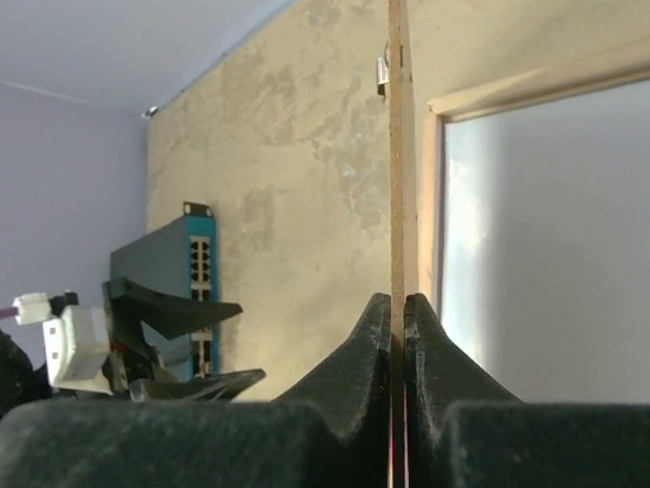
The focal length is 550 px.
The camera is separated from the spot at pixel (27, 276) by 93cm.
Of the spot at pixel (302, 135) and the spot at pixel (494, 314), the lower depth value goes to the spot at pixel (494, 314).
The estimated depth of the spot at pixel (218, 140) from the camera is 81cm.
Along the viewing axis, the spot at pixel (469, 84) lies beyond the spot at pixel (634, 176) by 12cm.
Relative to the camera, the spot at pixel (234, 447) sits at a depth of 3cm.
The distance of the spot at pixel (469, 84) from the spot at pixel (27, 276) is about 77cm.
